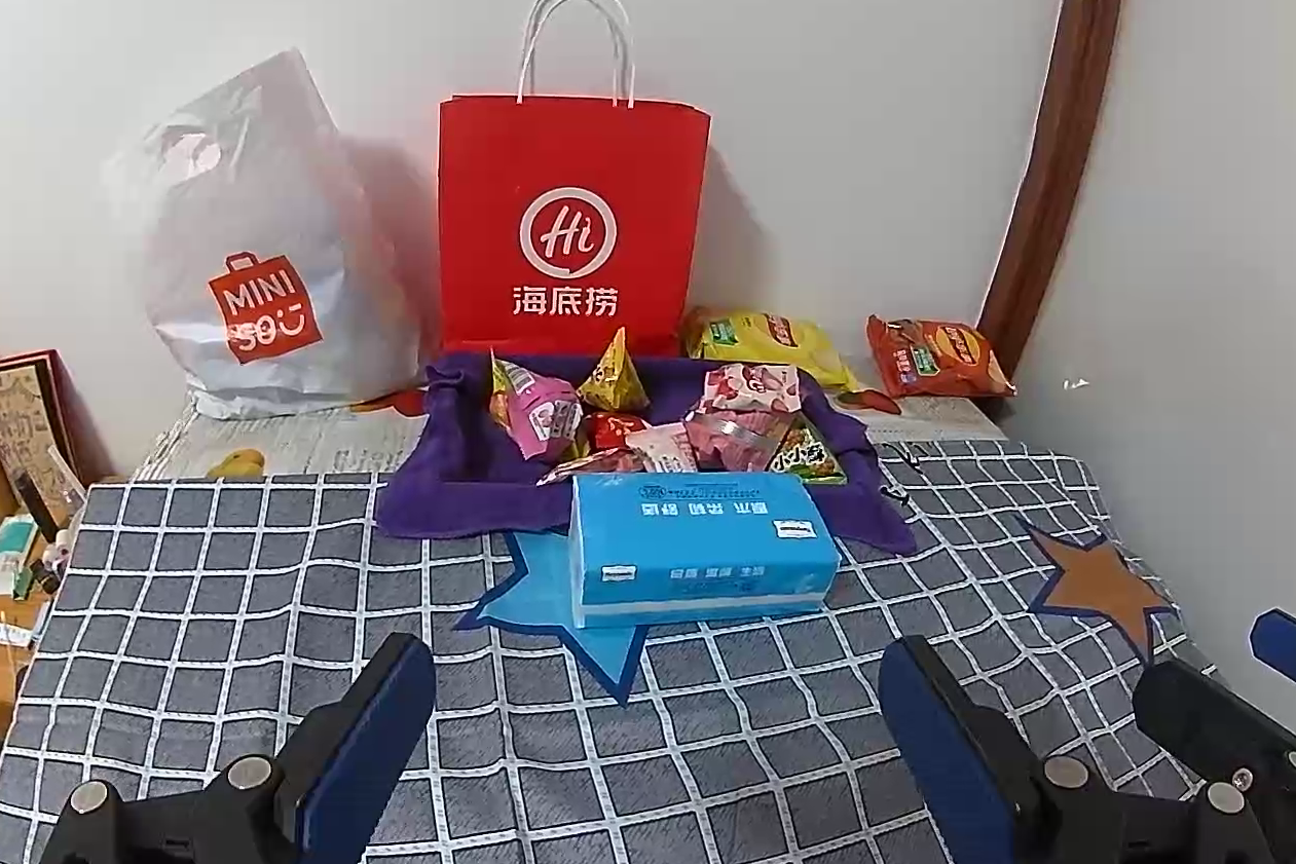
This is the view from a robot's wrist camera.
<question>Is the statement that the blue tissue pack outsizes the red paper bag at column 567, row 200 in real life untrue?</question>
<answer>yes</answer>
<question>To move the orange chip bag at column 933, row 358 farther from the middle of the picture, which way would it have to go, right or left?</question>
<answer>right</answer>
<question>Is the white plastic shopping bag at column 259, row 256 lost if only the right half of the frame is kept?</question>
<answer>yes</answer>
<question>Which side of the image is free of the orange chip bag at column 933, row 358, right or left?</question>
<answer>left</answer>
